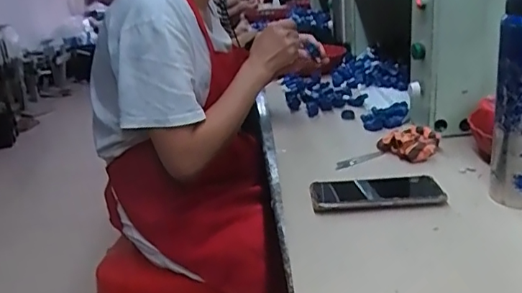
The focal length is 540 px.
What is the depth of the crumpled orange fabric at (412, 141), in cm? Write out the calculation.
Edge pixels: (376, 143), (439, 143)
Real size ≈ 9.7 cm
Apparent size = 439 - 376 = 63 px
Depth = focal length × real size / apparent size = 540 × 9.7 / 63 = 83.1 cm
